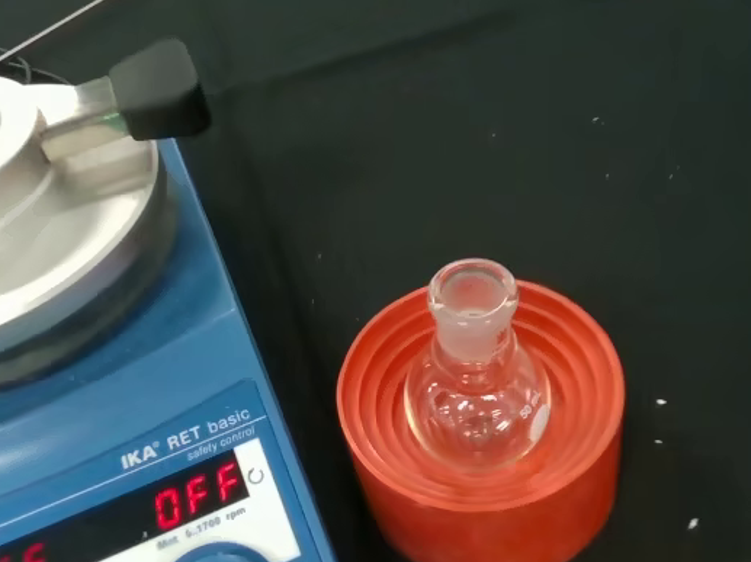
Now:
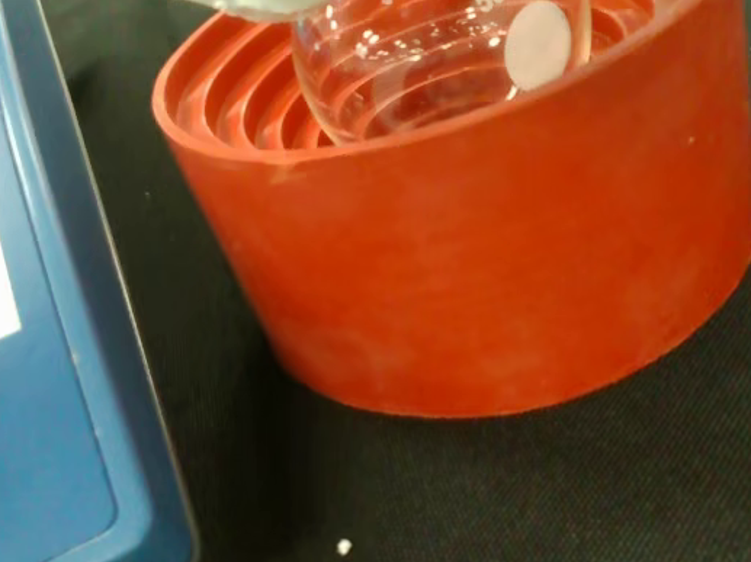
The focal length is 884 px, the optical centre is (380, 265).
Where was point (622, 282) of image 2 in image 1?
[552, 543]
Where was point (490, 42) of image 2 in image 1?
[509, 427]
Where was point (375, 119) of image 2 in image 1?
[451, 450]
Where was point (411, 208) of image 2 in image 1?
[474, 526]
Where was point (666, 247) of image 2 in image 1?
[572, 528]
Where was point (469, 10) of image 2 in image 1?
[501, 411]
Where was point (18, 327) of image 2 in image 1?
[299, 554]
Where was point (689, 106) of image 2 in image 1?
[590, 485]
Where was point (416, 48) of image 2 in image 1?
[474, 422]
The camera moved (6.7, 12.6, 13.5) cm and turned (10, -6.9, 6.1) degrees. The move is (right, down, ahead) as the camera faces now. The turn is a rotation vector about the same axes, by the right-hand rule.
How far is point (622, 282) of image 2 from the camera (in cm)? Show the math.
Match in image 1: (552, 543)
Lens distortion: small
With the camera's turn undone = (552, 543) rotated by (-10, 6.9, -6.1) degrees = (724, 709)
Disparity in y = 709 − 282 = 427 px
Pixels from centre = 709 − 265 = 444 px
Depth = (focal length × move down − pixels from centre × move ahead) ÷ disparity = (884 × 12.6 − 444 × 13.5) ÷ 427 = (11138.4 − 5994) ÷ 427 = 5144.4 ÷ 427 = 12.0 cm
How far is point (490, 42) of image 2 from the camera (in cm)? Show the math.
Match in image 1: (509, 427)
Lens distortion: small
With the camera's turn undone = (509, 427) rotated by (-10, 6.9, -6.1) degrees = (656, 578)
Disparity in y = 578 − 42 = 536 px
Pixels from centre = 578 − 265 = 313 px
Depth = (focal length × move down − pixels from centre × move ahead) ÷ disparity = (884 × 12.6 − 313 × 13.5) ÷ 536 = (11138.4 − 4225.5) ÷ 536 = 6912.9 ÷ 536 = 12.9 cm
